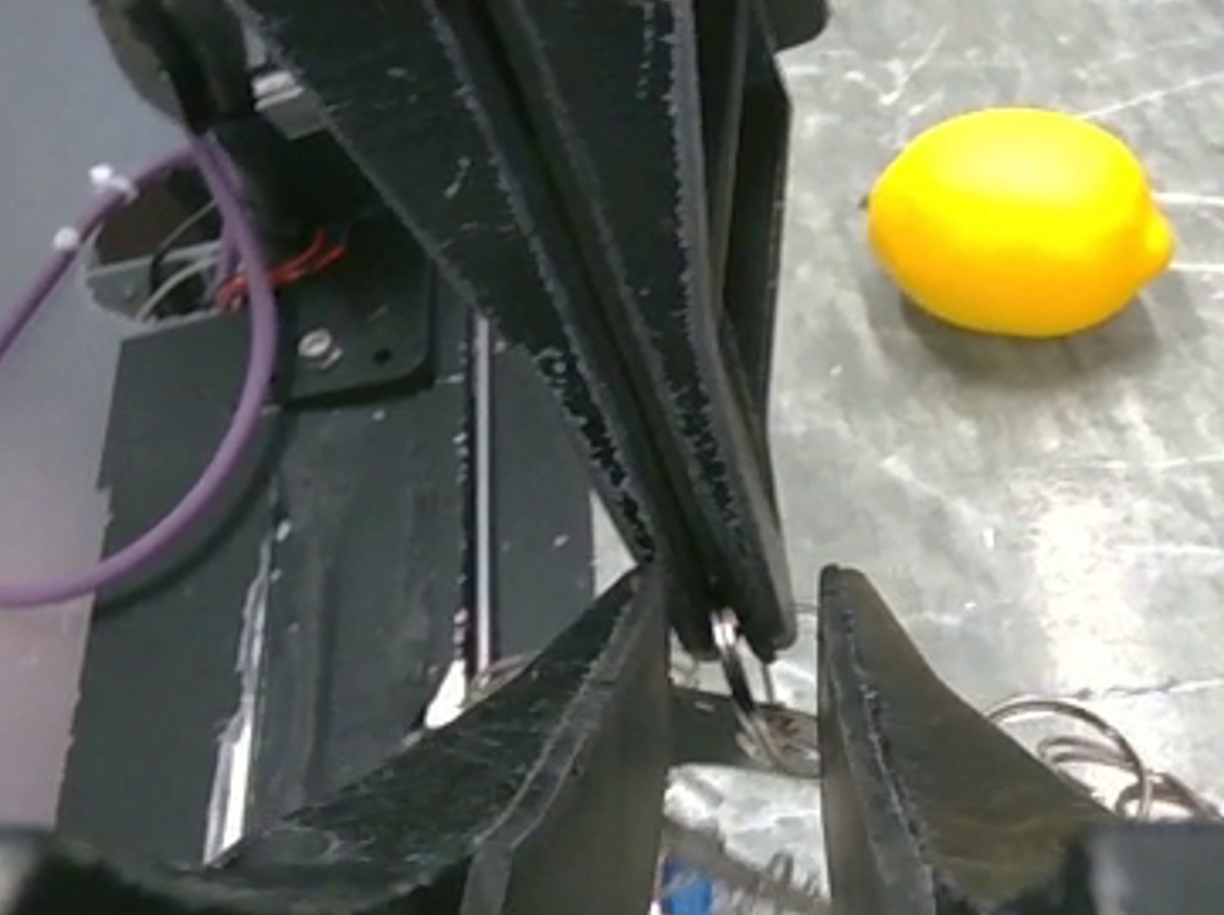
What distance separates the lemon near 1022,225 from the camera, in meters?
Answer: Around 0.377m.
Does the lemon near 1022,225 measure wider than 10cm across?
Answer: no
